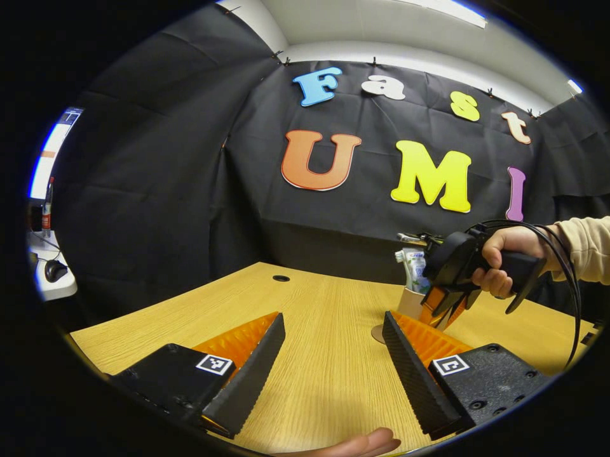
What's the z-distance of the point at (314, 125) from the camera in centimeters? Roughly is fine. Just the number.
74
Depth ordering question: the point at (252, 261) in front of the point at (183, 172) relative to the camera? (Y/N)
N
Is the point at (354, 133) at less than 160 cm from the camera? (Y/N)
Y
